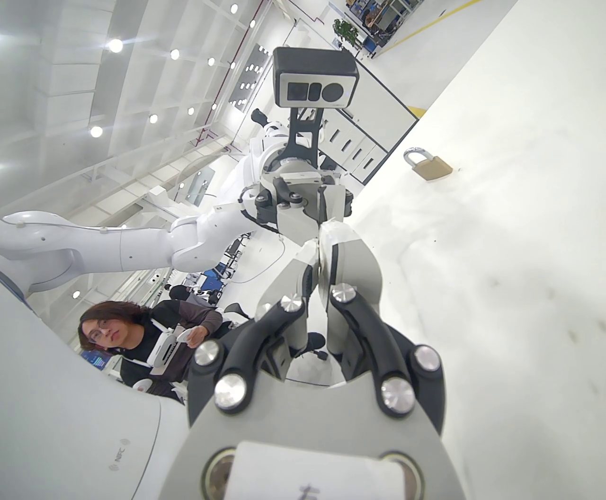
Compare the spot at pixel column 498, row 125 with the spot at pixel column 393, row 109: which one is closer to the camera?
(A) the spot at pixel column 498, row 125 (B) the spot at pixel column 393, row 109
(A) the spot at pixel column 498, row 125
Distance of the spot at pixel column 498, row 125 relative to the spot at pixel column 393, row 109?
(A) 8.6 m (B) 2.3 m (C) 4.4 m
(B) 2.3 m
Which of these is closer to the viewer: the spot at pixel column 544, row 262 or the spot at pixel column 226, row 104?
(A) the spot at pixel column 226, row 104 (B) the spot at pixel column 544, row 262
(B) the spot at pixel column 544, row 262
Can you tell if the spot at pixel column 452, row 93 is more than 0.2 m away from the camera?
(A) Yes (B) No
(A) Yes
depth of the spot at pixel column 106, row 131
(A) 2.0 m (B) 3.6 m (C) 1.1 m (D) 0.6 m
(B) 3.6 m
